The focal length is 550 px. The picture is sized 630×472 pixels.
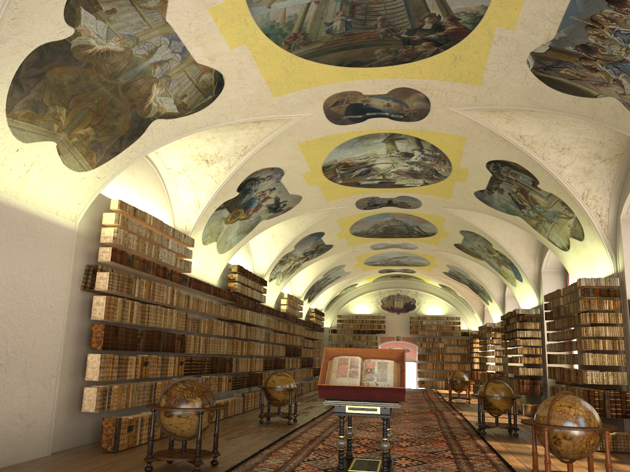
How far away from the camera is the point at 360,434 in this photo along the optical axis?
43.0 ft

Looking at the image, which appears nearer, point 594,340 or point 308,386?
point 594,340

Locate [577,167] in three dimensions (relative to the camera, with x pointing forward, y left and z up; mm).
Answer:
(12648, -6084, 1844)

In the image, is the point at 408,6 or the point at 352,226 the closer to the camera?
the point at 408,6

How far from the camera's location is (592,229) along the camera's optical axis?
1332cm

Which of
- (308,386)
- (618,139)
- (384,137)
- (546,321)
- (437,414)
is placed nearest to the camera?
(618,139)

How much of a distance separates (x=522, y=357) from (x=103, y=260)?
15442mm

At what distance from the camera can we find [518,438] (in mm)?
13491

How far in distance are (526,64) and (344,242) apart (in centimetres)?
1643

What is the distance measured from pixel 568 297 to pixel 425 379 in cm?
2471

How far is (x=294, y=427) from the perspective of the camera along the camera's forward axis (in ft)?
47.0

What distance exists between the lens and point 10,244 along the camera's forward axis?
28.3 ft

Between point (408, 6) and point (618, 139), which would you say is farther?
point (618, 139)

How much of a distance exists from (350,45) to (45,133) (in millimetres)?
5506

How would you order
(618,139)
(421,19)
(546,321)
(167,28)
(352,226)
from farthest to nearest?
(352,226) > (546,321) > (618,139) > (421,19) > (167,28)

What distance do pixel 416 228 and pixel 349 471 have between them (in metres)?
16.6

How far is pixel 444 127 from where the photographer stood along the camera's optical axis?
13.1m

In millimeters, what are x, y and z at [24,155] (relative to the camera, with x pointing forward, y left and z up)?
(8601, 4584, 1438)

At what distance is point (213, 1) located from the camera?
841 centimetres

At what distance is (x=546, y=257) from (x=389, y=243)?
8.56 metres

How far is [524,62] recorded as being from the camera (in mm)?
9572

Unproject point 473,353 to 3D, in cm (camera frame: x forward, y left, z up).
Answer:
(3723, -1081, -725)

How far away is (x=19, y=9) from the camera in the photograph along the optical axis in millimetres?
7014
